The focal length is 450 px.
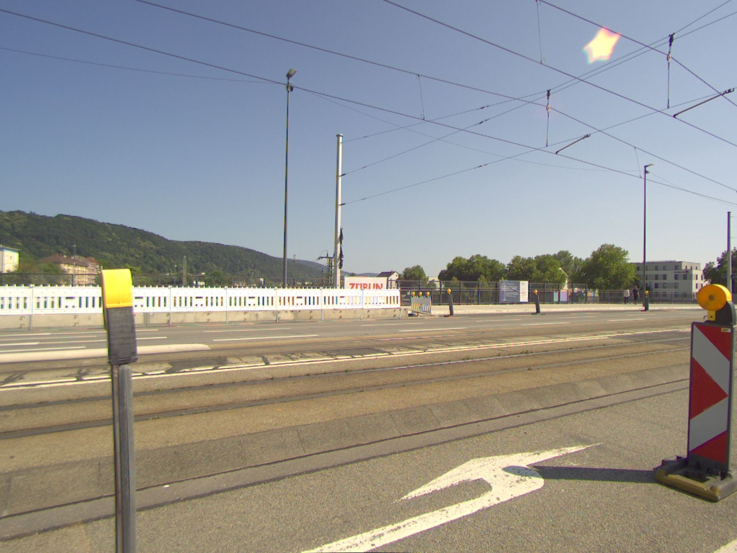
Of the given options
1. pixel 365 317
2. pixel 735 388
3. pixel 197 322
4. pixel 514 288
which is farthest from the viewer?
pixel 514 288

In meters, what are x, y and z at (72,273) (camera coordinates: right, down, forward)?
(-15.04, -0.15, 22.87)

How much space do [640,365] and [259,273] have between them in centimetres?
2343

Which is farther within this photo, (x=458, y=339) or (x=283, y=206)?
(x=283, y=206)

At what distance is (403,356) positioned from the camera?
7791 millimetres

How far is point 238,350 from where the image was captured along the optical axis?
843cm

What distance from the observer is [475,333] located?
11.5 meters

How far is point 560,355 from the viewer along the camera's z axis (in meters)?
8.08

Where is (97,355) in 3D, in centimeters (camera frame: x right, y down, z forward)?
(-455, 127, 756)

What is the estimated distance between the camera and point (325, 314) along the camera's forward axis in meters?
20.9

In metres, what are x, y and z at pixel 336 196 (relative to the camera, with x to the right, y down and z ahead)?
(-1.78, -4.31, 25.49)

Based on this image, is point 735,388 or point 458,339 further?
point 458,339

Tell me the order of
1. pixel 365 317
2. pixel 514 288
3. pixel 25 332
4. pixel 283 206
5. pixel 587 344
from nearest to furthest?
pixel 587 344 < pixel 25 332 < pixel 365 317 < pixel 283 206 < pixel 514 288

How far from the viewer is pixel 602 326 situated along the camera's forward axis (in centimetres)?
1359

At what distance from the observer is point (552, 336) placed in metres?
11.0

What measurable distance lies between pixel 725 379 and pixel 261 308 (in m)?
15.9

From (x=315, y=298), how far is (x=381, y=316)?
3158 mm

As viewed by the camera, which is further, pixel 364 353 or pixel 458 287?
pixel 458 287

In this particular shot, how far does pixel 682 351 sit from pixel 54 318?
1778 centimetres

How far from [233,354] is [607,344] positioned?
769 cm

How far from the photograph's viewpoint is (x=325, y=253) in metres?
50.9

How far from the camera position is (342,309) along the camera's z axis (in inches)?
840

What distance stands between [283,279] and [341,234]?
13.3 feet
